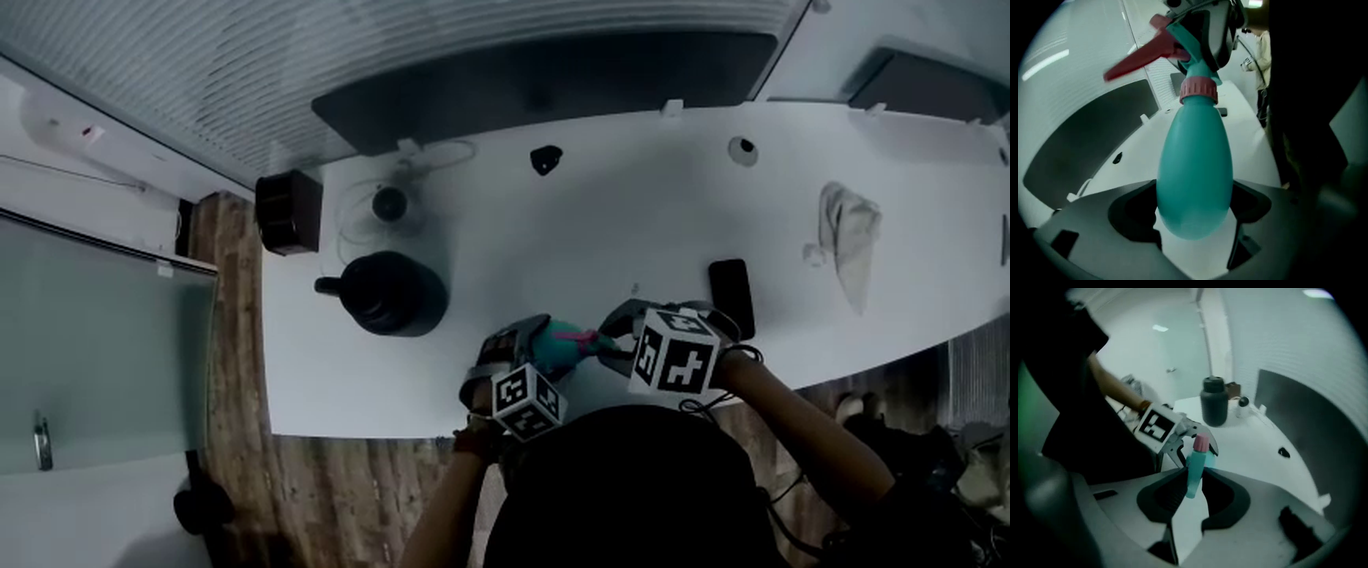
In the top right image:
pixel column 1154, row 129 depth estimate ... 0.369 metres
pixel column 1168, row 151 distance from lens ... 0.067 metres
the teal spray bottle at column 1196, row 164 depth (from camera) ... 0.060 metres
